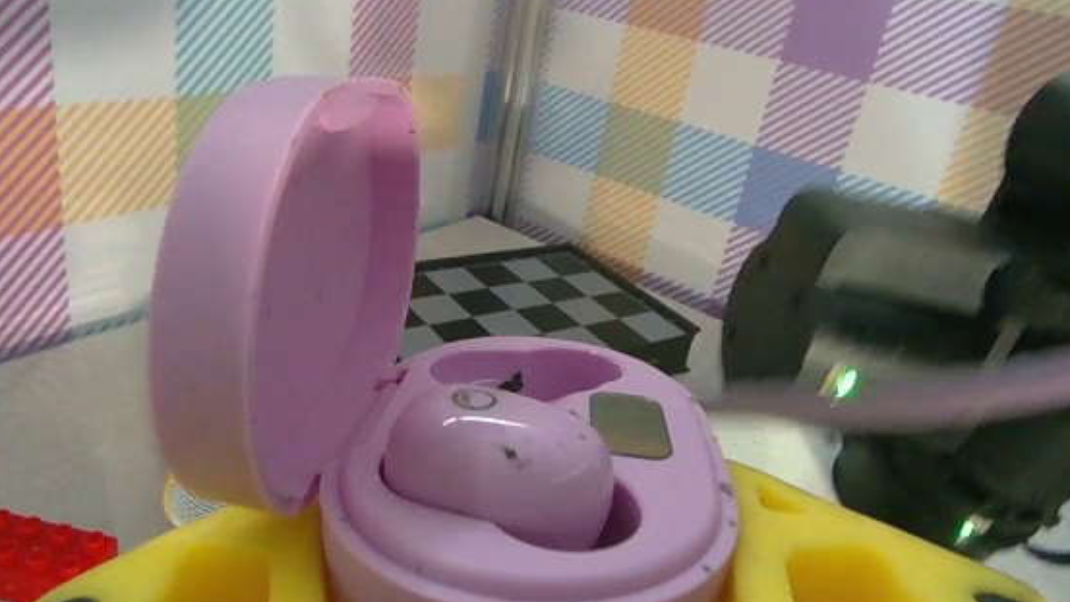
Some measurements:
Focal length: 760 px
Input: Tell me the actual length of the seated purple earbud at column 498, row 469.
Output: roughly 2.0 centimeters
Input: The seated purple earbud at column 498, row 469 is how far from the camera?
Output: roughly 6.3 centimeters
